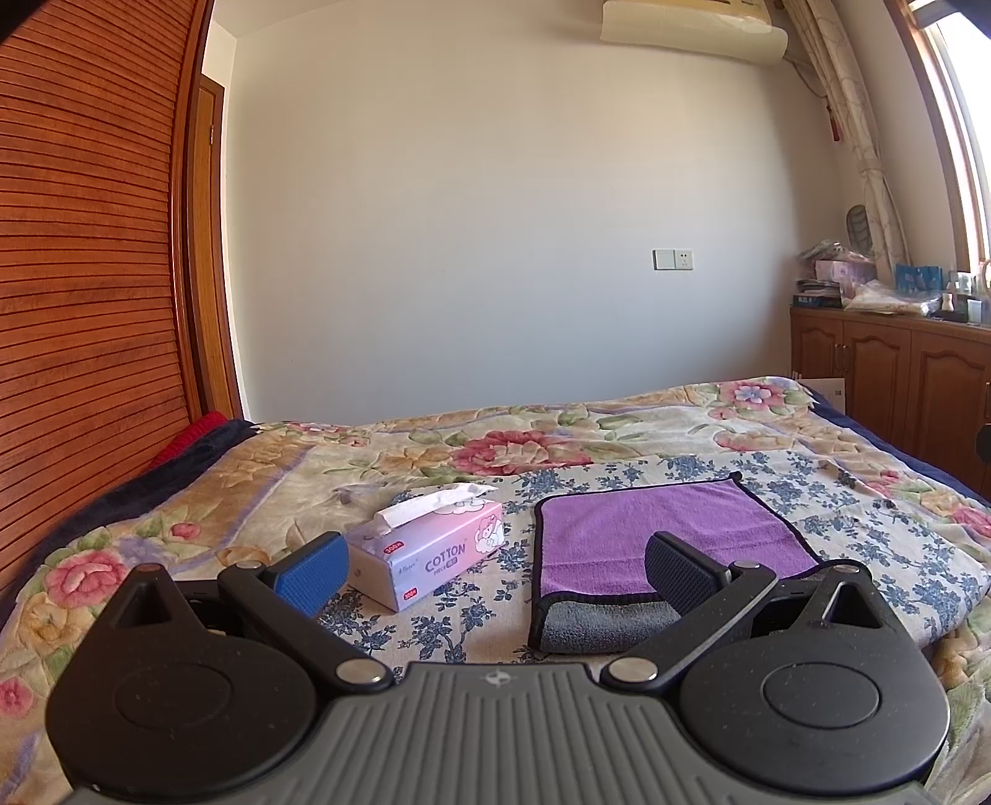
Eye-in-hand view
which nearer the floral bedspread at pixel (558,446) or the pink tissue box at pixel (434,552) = pink tissue box
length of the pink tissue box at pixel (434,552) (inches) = 6.4
